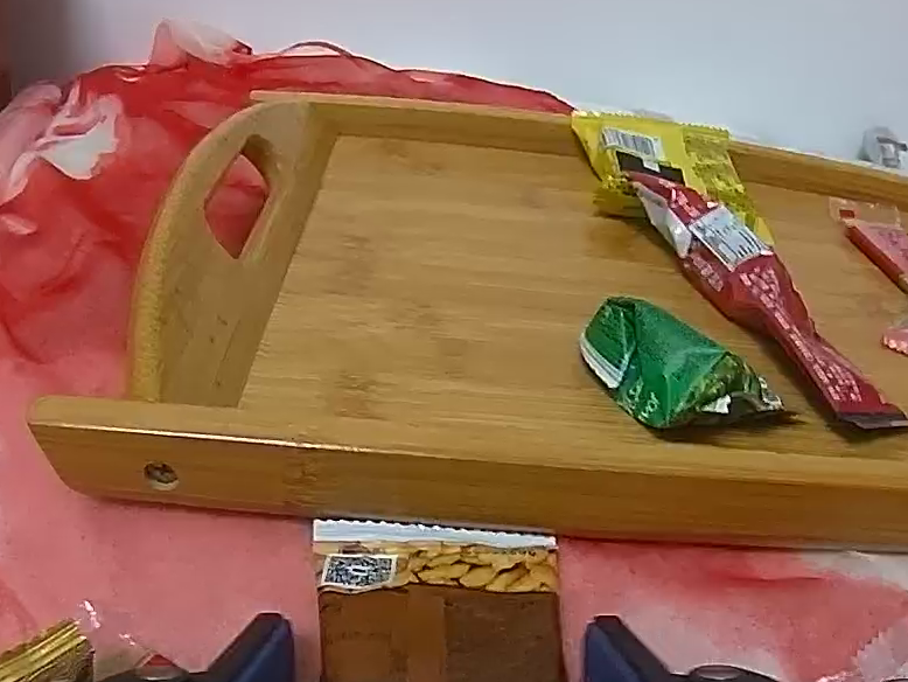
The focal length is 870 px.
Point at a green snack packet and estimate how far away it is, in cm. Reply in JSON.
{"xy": [668, 374], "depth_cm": 21.7}
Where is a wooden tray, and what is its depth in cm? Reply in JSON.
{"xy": [382, 357], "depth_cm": 24.5}
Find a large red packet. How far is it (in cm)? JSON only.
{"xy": [726, 263], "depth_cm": 28.0}
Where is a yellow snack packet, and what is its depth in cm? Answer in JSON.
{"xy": [622, 141], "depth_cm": 35.6}
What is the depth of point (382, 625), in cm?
17.4
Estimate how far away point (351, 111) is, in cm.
38.2
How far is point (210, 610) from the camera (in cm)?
18.2
